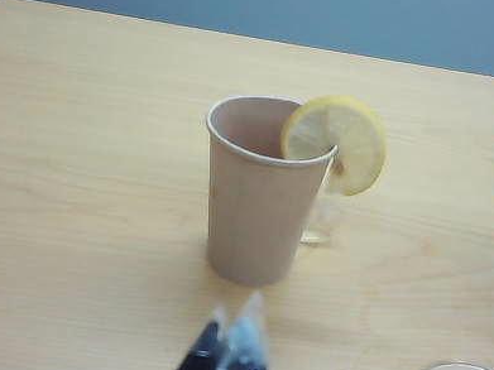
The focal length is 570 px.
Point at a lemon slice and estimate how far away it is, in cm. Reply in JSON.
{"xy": [329, 121], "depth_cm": 31.0}
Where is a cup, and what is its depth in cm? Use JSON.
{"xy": [262, 193], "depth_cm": 29.6}
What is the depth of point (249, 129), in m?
0.352
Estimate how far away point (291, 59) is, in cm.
67.3
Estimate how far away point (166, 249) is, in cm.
35.0
